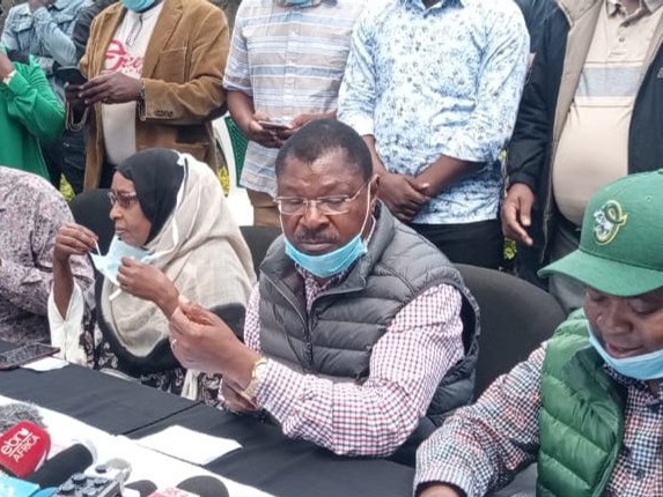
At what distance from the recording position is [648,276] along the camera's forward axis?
54.3 inches

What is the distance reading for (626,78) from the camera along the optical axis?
2.59 meters

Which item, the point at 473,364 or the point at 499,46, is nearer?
the point at 473,364

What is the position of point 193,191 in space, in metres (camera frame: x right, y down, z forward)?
(-0.39, -0.16, 2.56)

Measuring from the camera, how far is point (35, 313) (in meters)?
2.74

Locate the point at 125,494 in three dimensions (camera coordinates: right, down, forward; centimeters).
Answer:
(-34, 41, 151)

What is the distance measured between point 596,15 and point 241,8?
1328 millimetres

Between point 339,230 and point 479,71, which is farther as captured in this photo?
point 479,71

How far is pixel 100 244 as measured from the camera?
3074 mm

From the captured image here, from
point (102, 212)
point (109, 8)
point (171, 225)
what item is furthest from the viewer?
point (109, 8)

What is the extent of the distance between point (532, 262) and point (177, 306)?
1.31 metres

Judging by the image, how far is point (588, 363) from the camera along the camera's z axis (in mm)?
1542

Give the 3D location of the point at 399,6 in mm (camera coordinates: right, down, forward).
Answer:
(220, -780, 2936)

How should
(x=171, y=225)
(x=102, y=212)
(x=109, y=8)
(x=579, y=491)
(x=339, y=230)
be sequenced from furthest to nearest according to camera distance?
1. (x=109, y=8)
2. (x=102, y=212)
3. (x=171, y=225)
4. (x=339, y=230)
5. (x=579, y=491)

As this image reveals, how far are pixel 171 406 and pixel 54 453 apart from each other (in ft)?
1.36

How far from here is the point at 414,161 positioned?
284 cm

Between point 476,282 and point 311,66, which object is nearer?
point 476,282

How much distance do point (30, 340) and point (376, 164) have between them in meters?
1.20

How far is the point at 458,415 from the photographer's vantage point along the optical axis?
5.55 feet

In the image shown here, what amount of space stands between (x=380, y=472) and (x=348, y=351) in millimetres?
317

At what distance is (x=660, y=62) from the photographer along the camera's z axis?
8.26 ft

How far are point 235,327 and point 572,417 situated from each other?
112 cm

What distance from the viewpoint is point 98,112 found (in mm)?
3679
